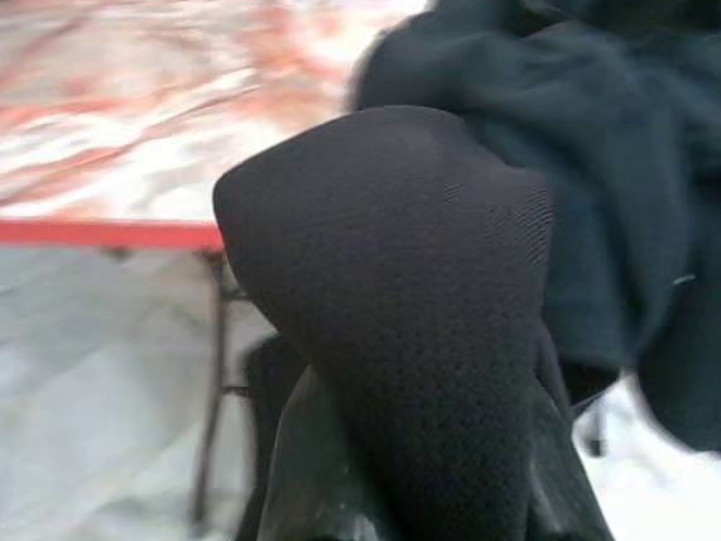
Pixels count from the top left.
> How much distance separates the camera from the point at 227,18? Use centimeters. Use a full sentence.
In camera coordinates, the point at 227,18 has a depth of 49.5 centimetres.
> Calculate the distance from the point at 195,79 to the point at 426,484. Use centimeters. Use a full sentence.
The point at 195,79 and the point at 426,484 are 37.4 centimetres apart.
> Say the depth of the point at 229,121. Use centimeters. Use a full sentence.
The point at 229,121 lies at roughly 31.9 centimetres from the camera.
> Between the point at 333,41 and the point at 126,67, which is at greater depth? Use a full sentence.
Of the point at 333,41 and the point at 126,67, the more distant from the viewpoint is the point at 333,41.
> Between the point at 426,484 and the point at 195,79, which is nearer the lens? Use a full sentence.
Of the point at 195,79 and the point at 426,484, nearest the camera position is the point at 426,484.
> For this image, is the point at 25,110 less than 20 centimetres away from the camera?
nope
